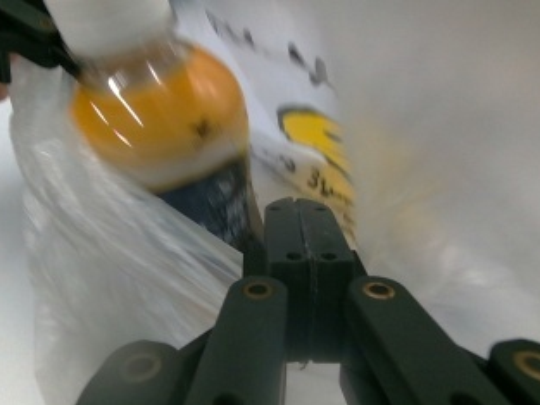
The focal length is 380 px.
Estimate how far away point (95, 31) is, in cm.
8.4
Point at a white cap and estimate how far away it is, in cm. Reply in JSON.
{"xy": [106, 26], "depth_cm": 8.6}
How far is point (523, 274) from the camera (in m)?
0.21
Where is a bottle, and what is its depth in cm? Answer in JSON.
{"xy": [159, 112], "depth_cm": 11.0}
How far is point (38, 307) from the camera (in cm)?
21.8
